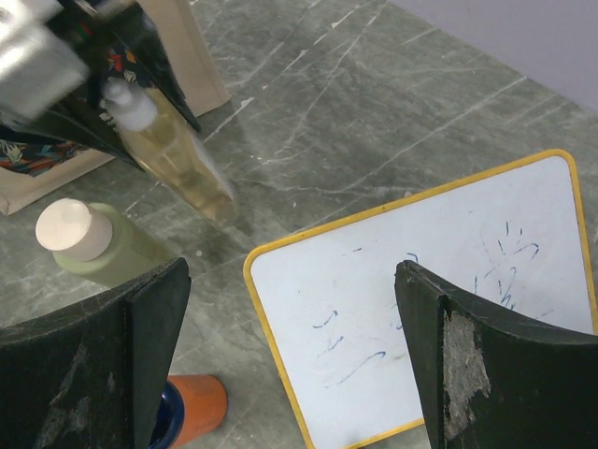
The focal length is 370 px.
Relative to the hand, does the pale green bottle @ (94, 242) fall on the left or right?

Left.

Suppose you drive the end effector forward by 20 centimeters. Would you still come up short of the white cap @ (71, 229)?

No.

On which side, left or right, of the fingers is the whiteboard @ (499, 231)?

Right.

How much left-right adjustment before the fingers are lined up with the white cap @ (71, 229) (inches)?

7.5 inches left.

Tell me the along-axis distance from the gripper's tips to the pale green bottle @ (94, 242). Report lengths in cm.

10.1 centimeters.

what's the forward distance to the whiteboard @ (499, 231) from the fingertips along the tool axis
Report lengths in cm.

11.4 centimeters.

